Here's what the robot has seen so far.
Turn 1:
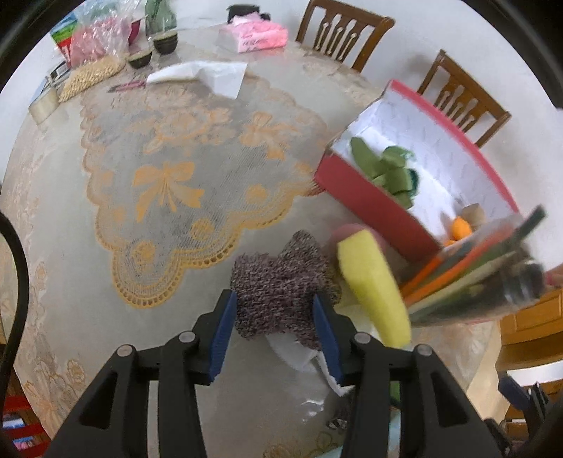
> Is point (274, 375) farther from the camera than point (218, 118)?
no
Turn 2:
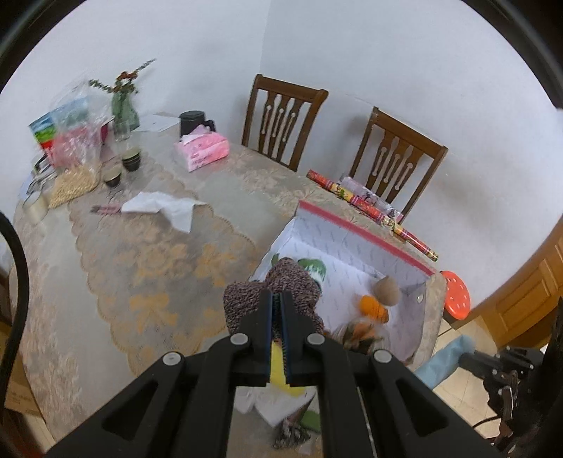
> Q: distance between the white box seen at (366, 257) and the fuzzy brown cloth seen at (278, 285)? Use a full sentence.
The direct distance between the white box seen at (366, 257) and the fuzzy brown cloth seen at (278, 285) works out to 0.284 metres.
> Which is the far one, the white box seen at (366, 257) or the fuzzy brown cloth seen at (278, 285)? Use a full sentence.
Out of the white box seen at (366, 257) and the fuzzy brown cloth seen at (278, 285), the one further from the camera is the white box.
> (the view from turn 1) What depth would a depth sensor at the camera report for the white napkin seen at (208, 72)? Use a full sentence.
The camera sees the white napkin seen at (208, 72) at a depth of 0.228 metres.
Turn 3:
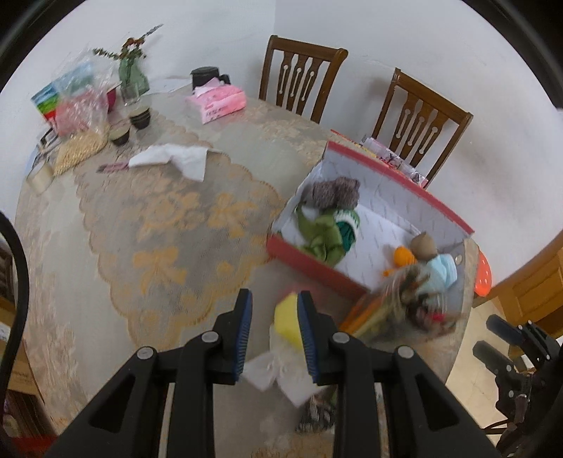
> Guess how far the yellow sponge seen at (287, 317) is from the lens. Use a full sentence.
The camera depth at the yellow sponge seen at (287, 317) is 0.172 metres.
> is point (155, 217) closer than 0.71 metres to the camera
yes
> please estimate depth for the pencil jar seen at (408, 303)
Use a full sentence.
Seen from the camera, the pencil jar seen at (408, 303) lies at a depth of 0.114 metres.
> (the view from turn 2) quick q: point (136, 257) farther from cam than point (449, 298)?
no
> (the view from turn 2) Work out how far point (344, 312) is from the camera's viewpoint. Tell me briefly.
Along the camera's viewing axis, point (344, 312) is 0.325 metres out.
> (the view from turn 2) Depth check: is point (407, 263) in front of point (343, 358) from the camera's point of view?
no
